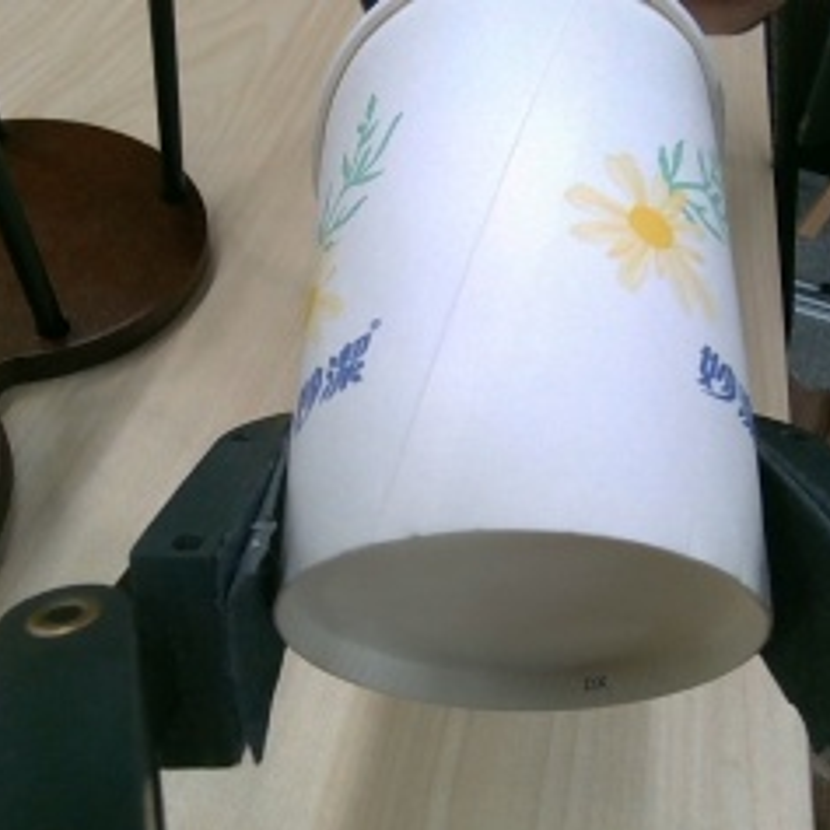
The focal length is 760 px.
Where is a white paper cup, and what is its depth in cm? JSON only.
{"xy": [523, 572], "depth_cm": 6.4}
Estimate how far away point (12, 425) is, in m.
0.197
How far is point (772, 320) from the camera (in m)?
0.275
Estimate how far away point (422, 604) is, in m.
0.071
